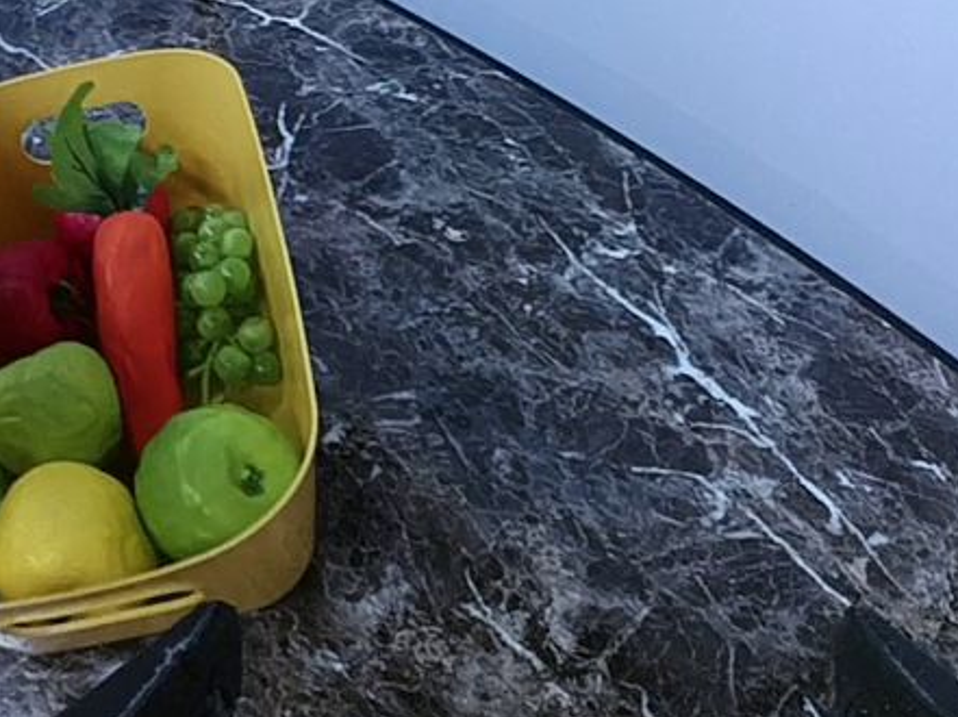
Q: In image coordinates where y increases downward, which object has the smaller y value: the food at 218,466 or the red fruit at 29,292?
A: the red fruit
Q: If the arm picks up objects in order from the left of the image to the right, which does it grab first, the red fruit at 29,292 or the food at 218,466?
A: the red fruit
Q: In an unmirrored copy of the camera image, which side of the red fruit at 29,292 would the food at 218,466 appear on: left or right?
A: right
